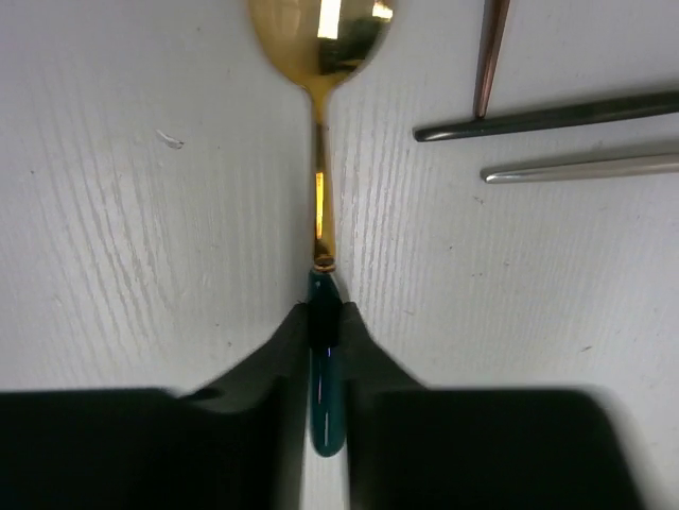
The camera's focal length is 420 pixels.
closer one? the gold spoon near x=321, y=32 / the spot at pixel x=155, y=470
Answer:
spot at pixel x=155, y=470
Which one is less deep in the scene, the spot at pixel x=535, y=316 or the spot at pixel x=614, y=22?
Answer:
spot at pixel x=614, y=22
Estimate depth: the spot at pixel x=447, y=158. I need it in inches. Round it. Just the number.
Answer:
5
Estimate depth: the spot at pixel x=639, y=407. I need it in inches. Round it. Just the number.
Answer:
8
